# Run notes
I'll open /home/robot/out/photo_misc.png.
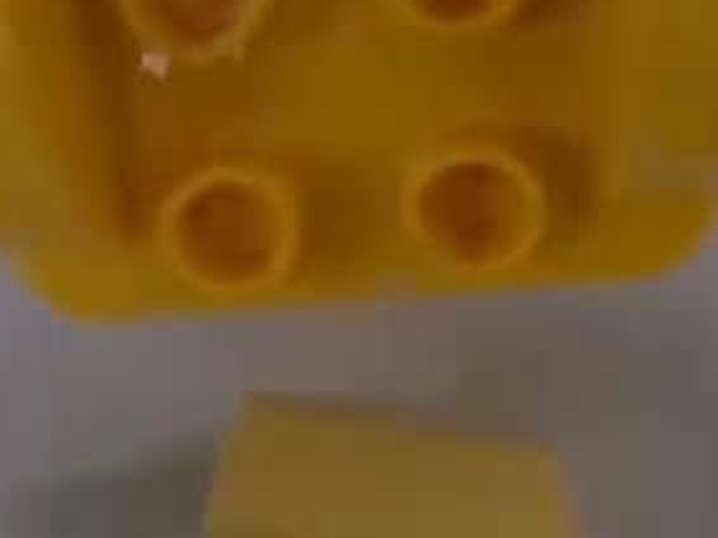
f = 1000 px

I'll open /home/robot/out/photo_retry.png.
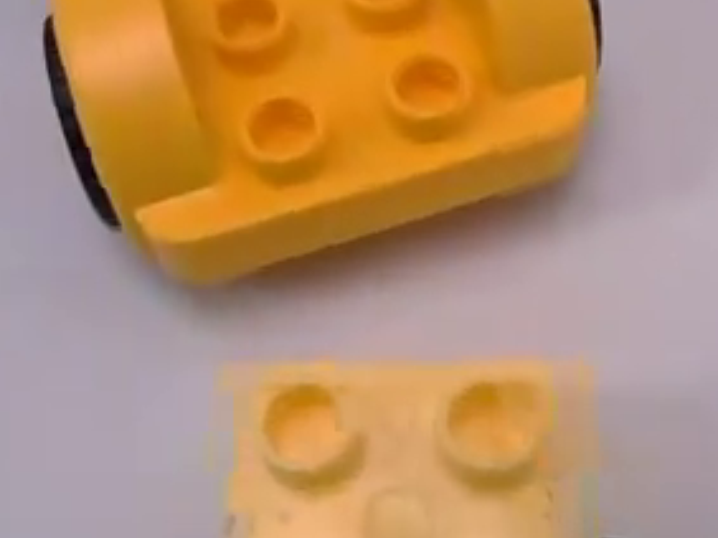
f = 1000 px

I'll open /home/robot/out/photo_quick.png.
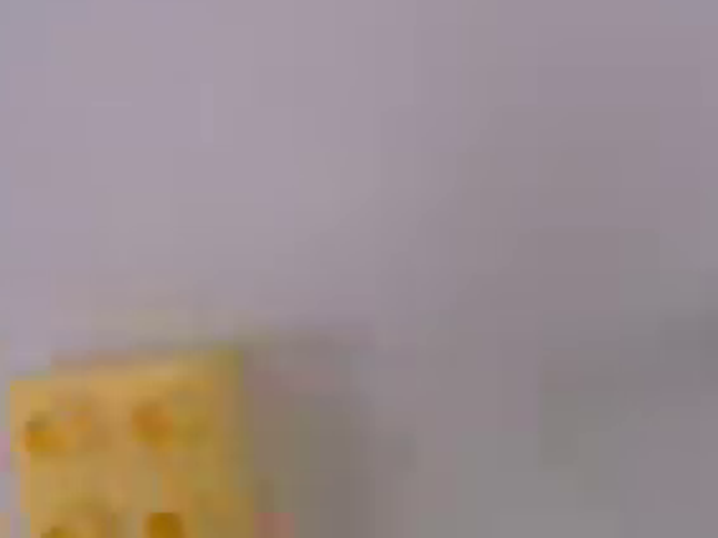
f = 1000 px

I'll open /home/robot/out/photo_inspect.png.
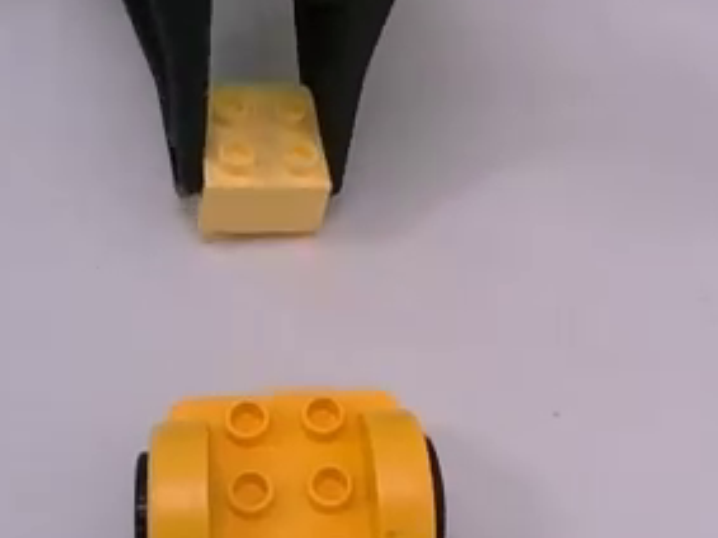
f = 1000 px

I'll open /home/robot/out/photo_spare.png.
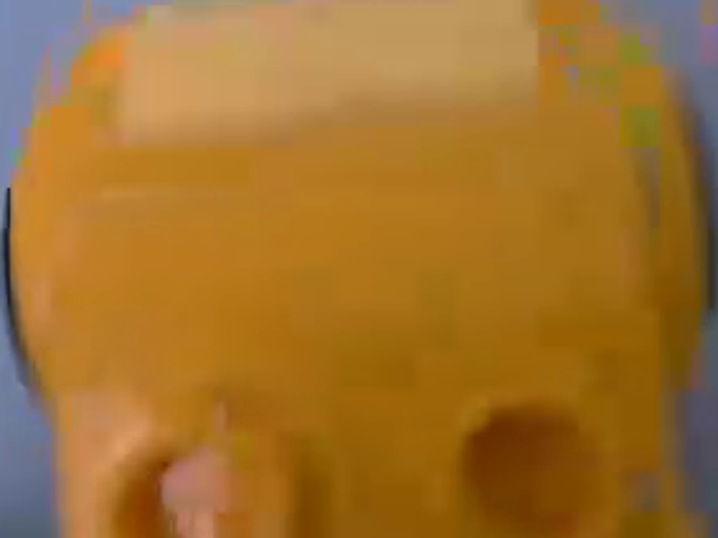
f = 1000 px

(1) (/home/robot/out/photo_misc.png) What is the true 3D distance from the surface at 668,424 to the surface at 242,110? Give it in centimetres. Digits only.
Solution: 5.8
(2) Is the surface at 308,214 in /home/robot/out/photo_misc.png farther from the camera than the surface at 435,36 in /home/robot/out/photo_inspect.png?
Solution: no
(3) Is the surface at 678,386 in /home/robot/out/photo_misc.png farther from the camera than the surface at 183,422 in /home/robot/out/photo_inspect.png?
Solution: no
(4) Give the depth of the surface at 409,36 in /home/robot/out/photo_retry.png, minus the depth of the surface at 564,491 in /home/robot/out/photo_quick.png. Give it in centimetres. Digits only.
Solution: -4.4
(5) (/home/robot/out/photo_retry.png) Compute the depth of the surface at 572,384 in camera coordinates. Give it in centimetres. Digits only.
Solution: 11.4
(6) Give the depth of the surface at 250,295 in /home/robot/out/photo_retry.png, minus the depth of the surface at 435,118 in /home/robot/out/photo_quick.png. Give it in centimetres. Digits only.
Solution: -2.8
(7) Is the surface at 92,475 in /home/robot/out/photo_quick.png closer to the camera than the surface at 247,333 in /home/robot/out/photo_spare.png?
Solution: no
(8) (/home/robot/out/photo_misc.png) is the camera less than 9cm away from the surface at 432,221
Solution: yes
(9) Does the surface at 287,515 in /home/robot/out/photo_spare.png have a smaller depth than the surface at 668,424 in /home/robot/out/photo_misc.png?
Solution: yes
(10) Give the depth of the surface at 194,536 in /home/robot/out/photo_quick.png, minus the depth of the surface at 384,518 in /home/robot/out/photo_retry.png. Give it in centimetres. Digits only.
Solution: 5.1
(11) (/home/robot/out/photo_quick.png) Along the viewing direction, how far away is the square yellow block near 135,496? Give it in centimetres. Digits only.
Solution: 14.0
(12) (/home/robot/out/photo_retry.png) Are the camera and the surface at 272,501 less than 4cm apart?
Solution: no
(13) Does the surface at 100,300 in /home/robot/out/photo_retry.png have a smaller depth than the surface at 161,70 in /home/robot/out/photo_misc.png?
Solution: no
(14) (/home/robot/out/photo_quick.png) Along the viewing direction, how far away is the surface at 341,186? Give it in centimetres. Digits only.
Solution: 15.5
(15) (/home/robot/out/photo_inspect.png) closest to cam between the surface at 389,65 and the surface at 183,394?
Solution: surface at 183,394
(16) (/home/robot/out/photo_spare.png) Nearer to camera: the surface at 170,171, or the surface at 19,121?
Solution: surface at 170,171
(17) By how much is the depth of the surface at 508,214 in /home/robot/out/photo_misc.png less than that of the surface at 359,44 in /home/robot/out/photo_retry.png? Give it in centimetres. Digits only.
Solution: 4.9
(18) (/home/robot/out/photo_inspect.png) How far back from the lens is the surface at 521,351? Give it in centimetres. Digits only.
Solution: 25.3
